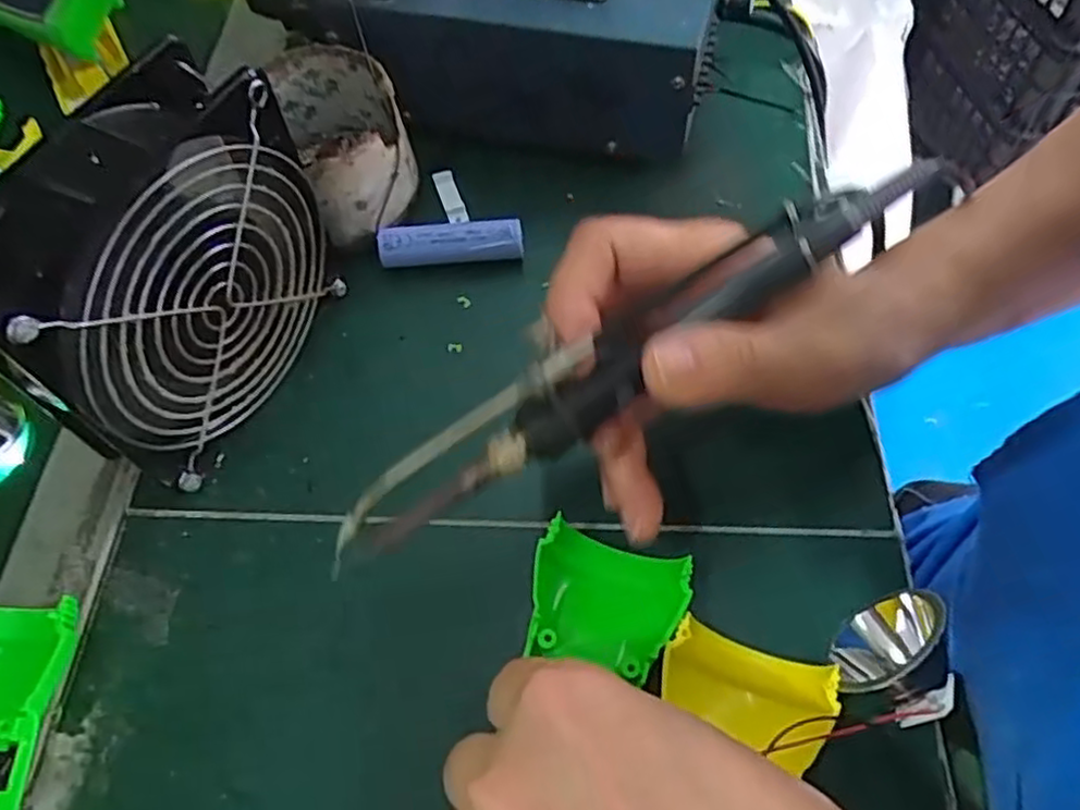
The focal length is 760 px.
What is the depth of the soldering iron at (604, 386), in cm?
22.3
